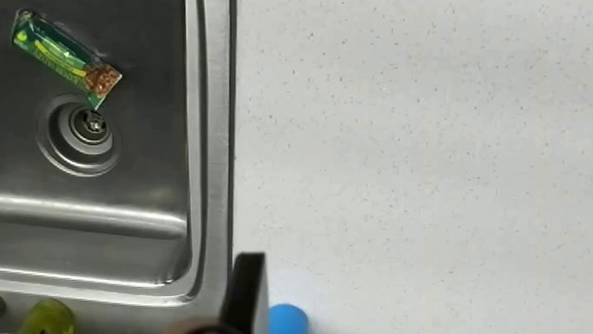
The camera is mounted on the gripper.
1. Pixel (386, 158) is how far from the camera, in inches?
The range from the camera to pixel (386, 158) is 26.4 inches.
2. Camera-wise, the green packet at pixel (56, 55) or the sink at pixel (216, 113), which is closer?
In this photo, of the green packet at pixel (56, 55) and the sink at pixel (216, 113), the one closer to the camera is the sink.
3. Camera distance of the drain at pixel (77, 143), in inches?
The camera sees the drain at pixel (77, 143) at a depth of 34.3 inches.
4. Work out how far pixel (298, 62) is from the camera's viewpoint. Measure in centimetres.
From the viewpoint of this photo, pixel (298, 62) is 63.4 centimetres away.
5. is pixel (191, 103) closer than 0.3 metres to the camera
Nope
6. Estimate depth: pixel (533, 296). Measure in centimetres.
Pixel (533, 296) lies at roughly 73.1 centimetres from the camera.
